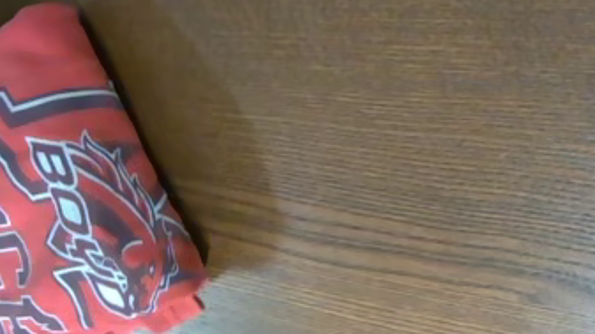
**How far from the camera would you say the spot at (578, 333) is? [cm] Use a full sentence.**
The camera sees the spot at (578, 333) at a depth of 23.6 cm.

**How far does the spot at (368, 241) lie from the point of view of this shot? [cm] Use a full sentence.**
The distance between the lens and the spot at (368, 241) is 26.9 cm.

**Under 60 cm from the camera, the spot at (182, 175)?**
Yep.

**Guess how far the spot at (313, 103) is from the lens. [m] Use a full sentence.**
The distance between the lens and the spot at (313, 103) is 0.264 m.

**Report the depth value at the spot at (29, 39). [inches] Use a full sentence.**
The estimated depth of the spot at (29, 39) from the camera is 11.0 in.

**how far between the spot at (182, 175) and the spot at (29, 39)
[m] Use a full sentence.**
In the real scene, the spot at (182, 175) and the spot at (29, 39) are separated by 0.099 m, point to point.

